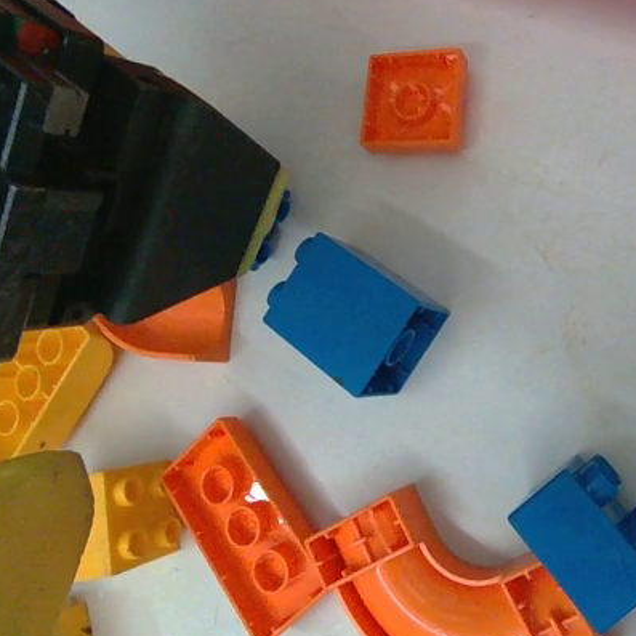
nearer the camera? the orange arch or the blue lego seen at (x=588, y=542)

The blue lego.

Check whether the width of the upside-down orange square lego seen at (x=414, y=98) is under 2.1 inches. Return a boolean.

True

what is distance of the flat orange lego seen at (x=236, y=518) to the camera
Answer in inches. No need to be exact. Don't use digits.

Eight inches.

